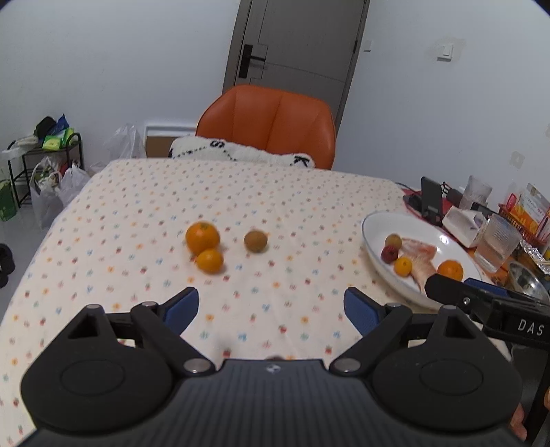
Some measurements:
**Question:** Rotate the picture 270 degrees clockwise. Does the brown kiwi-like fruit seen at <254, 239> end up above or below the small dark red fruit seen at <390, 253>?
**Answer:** below

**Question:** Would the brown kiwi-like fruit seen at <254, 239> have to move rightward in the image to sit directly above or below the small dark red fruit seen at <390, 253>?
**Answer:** yes

